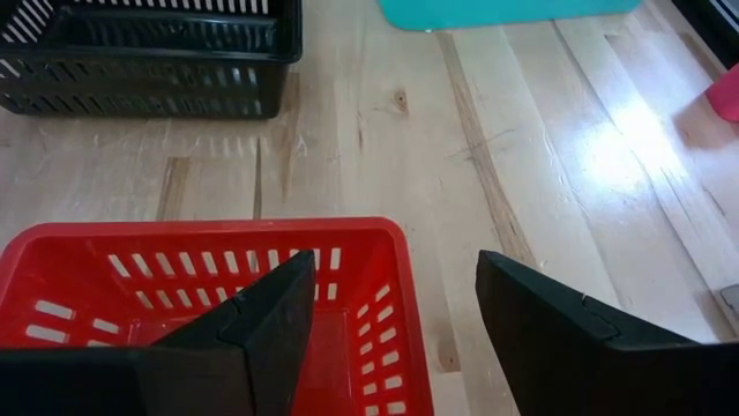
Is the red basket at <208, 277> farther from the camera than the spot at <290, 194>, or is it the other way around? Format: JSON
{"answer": "spot at <290, 194>"}
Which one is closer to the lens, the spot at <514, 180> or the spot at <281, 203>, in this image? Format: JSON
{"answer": "spot at <281, 203>"}
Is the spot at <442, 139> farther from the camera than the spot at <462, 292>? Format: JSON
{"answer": true}
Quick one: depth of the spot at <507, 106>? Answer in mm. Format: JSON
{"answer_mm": 243}
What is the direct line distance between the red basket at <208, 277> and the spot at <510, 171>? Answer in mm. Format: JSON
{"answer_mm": 169}
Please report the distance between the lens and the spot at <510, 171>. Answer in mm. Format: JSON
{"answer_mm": 216}
